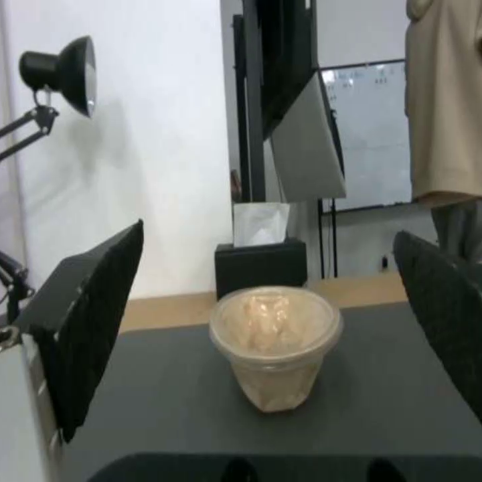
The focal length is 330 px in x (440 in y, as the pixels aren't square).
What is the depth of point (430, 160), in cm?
117.8
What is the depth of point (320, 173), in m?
1.89
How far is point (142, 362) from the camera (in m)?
0.50
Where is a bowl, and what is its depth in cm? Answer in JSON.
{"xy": [275, 332], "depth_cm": 46.0}
